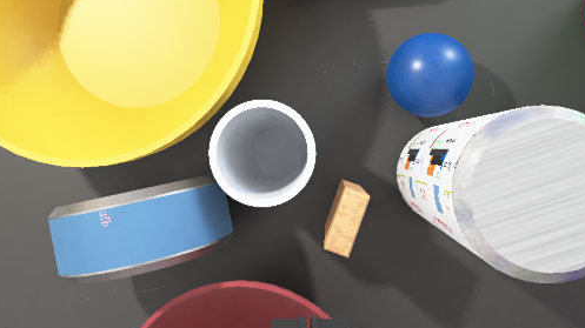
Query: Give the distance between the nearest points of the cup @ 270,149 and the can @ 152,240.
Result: approximately 0.5 cm
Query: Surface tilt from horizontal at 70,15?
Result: approximately 0°
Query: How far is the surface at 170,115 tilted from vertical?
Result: approximately 39°
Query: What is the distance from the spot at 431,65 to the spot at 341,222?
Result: approximately 8.7 cm
